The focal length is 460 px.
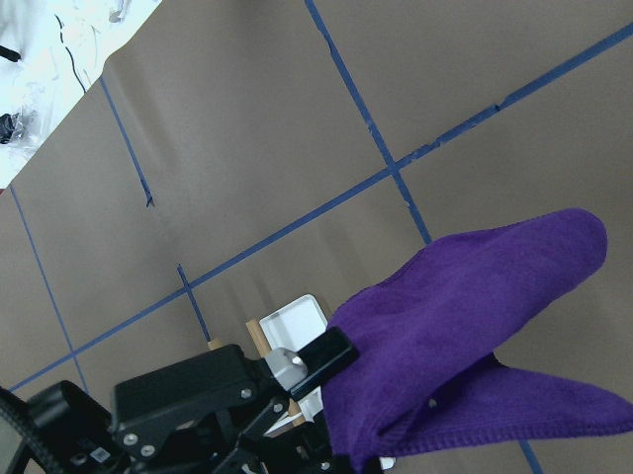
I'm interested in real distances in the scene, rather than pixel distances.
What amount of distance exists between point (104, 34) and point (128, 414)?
3.033 feet

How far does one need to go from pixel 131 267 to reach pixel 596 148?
724 mm

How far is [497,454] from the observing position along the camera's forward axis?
50.9cm

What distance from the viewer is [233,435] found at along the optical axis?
0.23m

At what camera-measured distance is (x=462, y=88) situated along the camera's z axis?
1.577ft

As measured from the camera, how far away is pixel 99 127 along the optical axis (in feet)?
2.66

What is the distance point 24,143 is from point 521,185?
114.7 centimetres

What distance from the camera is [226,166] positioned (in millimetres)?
668

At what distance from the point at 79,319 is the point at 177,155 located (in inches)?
17.66

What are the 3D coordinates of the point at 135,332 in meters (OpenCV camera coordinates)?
(-0.334, 0.177, 0.835)

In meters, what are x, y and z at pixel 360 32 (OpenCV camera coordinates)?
(0.050, -0.237, 0.532)

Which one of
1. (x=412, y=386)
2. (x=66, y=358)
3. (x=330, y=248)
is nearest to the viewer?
(x=412, y=386)

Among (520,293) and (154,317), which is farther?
(154,317)

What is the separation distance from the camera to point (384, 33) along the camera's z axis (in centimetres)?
51.7

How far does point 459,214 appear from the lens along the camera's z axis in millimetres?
500

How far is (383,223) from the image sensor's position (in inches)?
21.61

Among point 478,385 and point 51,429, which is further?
point 51,429

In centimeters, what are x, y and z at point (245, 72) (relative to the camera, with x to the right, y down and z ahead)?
(-9.9, -22.4, 62.6)

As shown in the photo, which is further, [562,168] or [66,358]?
[66,358]

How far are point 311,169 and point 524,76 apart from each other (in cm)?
26.5

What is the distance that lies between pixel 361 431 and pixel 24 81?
124.0cm

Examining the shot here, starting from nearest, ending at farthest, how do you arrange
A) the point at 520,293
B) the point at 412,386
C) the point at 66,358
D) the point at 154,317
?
1. the point at 412,386
2. the point at 520,293
3. the point at 154,317
4. the point at 66,358

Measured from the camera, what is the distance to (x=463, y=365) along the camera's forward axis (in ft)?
0.66
